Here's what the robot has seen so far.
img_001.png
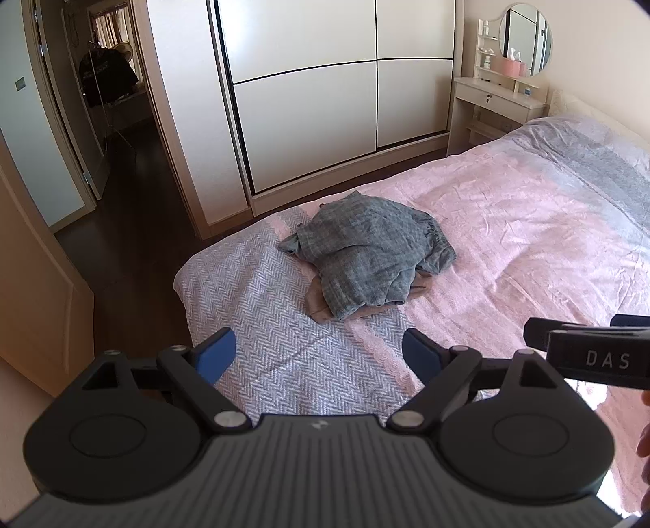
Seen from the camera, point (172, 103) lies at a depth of 43 in.
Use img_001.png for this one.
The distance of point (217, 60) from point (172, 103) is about 11 in.
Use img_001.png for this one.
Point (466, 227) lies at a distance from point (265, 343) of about 21 in.
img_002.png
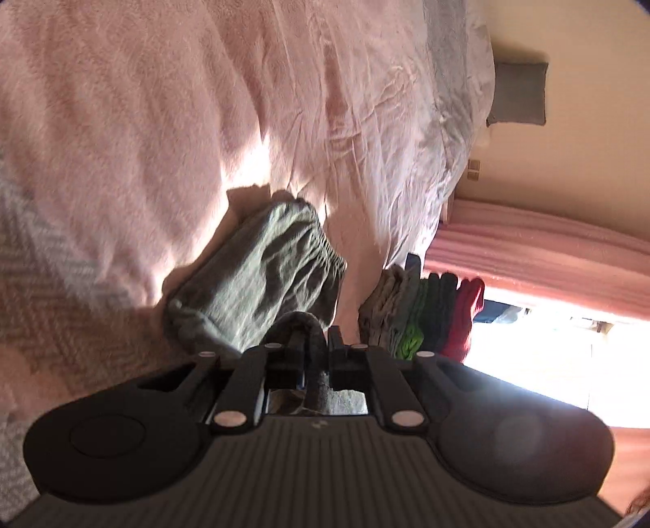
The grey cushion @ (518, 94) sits 48 in from the camera.
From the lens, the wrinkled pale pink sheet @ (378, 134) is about 19 in away.
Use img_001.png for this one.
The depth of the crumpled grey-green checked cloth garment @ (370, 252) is 21 in.
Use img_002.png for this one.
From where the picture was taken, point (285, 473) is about 2 in away.
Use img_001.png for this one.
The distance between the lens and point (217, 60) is 42 in.
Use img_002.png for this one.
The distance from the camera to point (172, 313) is 7 in.
